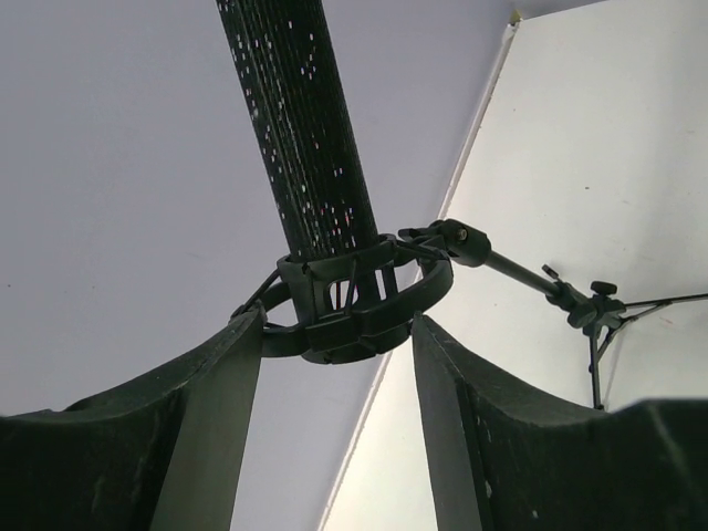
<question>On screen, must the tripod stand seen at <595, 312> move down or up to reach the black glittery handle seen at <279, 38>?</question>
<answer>up</answer>
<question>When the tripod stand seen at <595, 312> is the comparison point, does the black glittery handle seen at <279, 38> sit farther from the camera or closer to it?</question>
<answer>closer</answer>
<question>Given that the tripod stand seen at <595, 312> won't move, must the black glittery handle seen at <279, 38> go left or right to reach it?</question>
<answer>right</answer>
